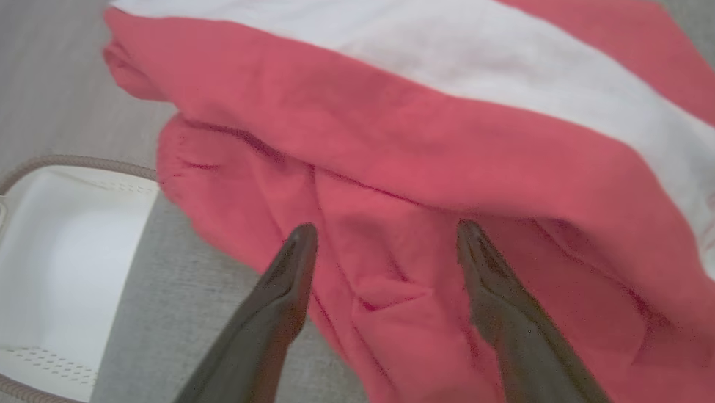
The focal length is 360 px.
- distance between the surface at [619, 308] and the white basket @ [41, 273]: 56 centimetres
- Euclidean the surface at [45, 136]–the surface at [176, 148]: 67 centimetres
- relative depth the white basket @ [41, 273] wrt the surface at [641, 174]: 34 centimetres
